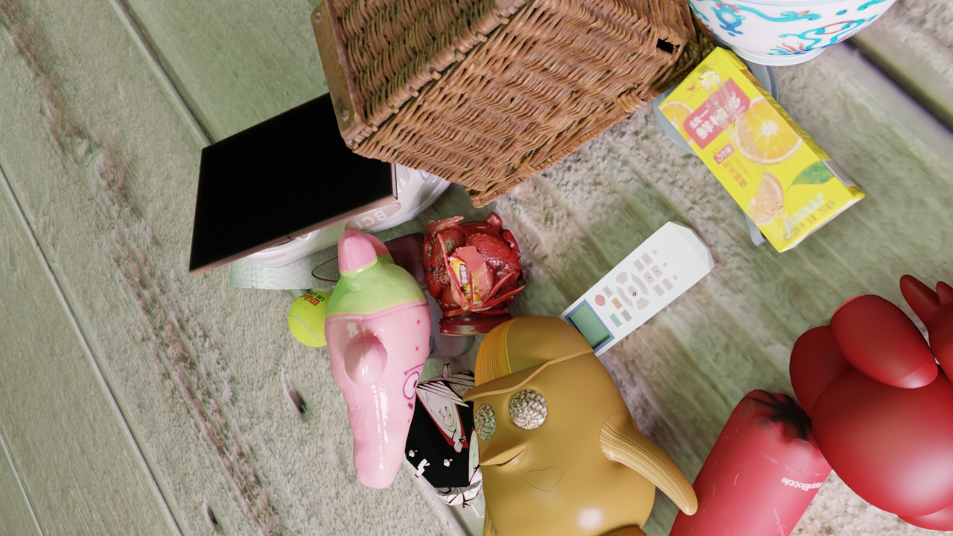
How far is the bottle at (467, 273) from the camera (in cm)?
62.8
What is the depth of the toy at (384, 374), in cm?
62.2
